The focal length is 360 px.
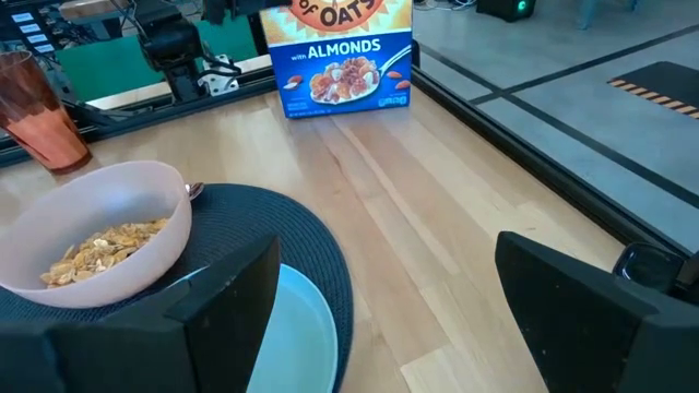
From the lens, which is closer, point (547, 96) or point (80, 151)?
point (80, 151)

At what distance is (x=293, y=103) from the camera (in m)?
0.55

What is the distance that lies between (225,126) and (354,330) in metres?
0.42

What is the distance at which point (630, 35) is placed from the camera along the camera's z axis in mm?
2651

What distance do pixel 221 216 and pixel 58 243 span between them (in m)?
0.17

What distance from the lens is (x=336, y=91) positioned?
0.54m

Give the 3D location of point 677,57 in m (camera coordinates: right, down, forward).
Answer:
(2.161, -0.911, 2.318)

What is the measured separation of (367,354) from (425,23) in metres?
3.64

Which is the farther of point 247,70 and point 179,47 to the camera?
point 247,70

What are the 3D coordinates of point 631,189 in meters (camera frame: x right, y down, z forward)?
(1.229, -0.027, 1.529)

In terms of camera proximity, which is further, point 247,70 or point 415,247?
point 247,70

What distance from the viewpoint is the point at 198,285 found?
0.234 feet

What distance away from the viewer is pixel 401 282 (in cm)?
33.0

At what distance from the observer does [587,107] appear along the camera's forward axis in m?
2.03

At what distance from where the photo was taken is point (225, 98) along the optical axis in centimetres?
64.4

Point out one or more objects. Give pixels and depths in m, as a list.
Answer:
- cereal box (344, 60): 0.509 m

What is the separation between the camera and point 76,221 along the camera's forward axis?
15.98 inches

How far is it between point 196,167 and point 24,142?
24.2 centimetres
